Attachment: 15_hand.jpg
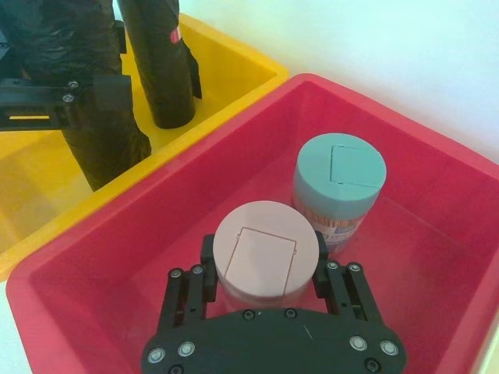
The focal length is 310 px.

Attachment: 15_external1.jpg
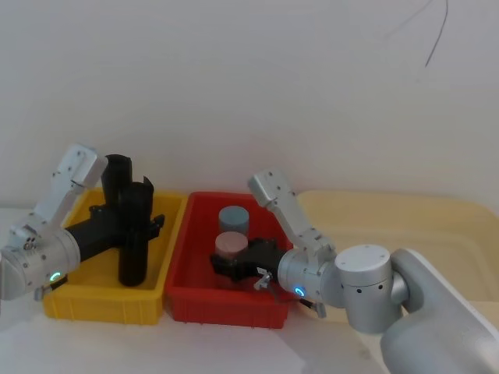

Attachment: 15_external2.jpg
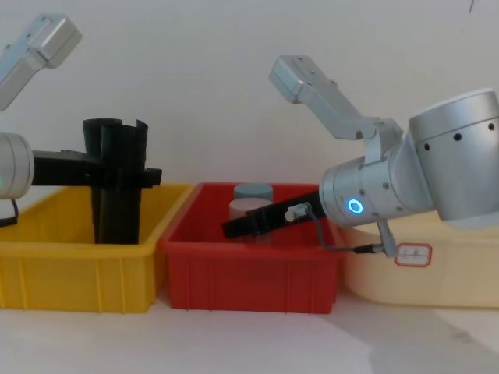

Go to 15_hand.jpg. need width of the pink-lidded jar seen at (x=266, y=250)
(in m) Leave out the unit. 0.050
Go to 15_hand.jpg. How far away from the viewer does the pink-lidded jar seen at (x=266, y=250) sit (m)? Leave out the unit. 0.144
